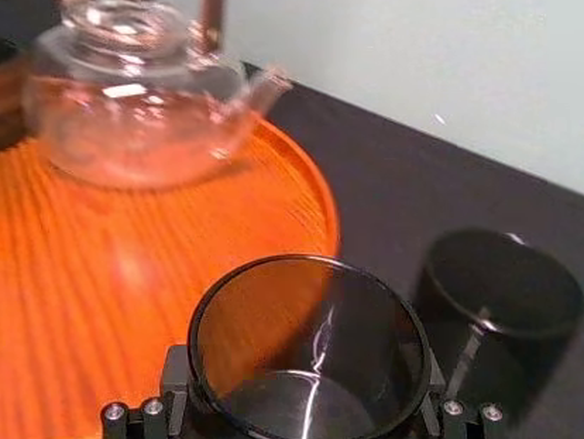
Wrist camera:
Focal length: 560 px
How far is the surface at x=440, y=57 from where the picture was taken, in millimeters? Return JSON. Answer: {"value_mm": 452}
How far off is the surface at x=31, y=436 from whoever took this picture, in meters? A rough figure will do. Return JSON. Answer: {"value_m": 0.21}
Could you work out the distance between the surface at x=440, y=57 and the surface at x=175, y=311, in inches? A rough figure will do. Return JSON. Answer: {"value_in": 12}
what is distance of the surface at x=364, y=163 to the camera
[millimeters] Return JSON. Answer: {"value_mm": 420}
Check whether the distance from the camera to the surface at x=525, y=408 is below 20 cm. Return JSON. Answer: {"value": false}
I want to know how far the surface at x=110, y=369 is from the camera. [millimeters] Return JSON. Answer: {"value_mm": 238}
